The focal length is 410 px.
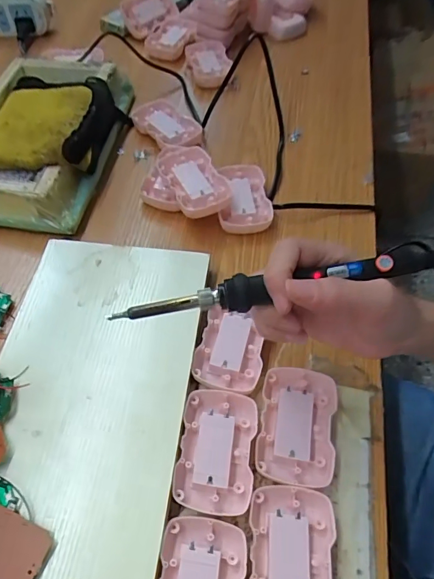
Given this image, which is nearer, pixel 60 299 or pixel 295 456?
pixel 295 456

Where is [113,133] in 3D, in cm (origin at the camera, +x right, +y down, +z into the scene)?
(-12.7, -18.3, 51.3)

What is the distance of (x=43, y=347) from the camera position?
32.3cm

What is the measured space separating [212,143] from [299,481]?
405 mm

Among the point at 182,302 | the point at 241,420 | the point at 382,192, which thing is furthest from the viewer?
the point at 382,192

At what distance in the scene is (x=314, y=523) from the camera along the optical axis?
0.870 feet

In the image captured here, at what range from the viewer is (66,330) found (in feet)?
1.11

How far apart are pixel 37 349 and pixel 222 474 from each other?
0.18 metres

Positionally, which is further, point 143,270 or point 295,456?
point 143,270

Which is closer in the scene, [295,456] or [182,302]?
[182,302]

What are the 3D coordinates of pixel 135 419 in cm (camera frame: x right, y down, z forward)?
(-6.2, 9.9, 29.3)

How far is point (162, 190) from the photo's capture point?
45.7 cm

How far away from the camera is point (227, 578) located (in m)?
0.25

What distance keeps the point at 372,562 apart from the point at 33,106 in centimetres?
54.8

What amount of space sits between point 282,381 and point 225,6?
1.759 ft

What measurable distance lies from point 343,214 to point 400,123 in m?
1.25

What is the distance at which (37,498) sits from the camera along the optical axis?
25.3 cm

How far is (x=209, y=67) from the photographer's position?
0.61 metres

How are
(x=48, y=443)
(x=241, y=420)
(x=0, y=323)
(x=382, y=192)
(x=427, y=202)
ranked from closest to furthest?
(x=48, y=443), (x=241, y=420), (x=0, y=323), (x=382, y=192), (x=427, y=202)

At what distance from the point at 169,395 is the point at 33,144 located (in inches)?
12.19

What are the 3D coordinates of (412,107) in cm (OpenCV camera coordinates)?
(66.1, -60.8, 160.5)

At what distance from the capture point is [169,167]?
45.2 centimetres

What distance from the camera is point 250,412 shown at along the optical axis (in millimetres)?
309
